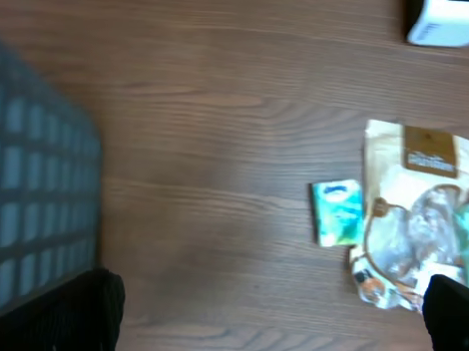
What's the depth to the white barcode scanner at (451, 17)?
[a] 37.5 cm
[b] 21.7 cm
a
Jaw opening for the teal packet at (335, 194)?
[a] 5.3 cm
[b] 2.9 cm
a
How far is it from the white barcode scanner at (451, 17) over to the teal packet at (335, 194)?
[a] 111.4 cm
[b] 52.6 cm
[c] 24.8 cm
c
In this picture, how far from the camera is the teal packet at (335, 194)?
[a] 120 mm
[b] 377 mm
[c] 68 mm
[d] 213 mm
b
